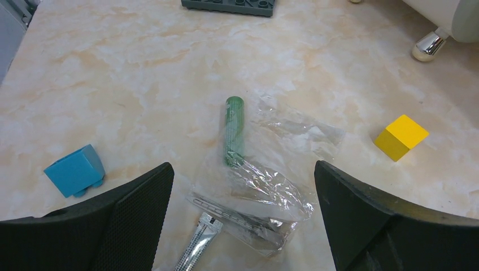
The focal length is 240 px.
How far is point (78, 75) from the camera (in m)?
0.288
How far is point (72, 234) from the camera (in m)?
0.061
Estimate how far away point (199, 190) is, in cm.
20.8
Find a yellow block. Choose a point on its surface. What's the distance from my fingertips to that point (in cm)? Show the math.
Where the fingertips would meet: pixel (243, 167), depth ≈ 14.9 cm
Yellow block: pixel (403, 135), depth ≈ 19.7 cm
Forward = object depth - fingertip depth = 19.7 - 14.9 = 4.8 cm
Right of the fingertips ≈ 13.1 cm
Down from the fingertips ≈ -2.0 cm
Total distance = √(forward² + right² + down²) = √(4.8² + 13.1² + (-2.0)²) = 14.1 cm
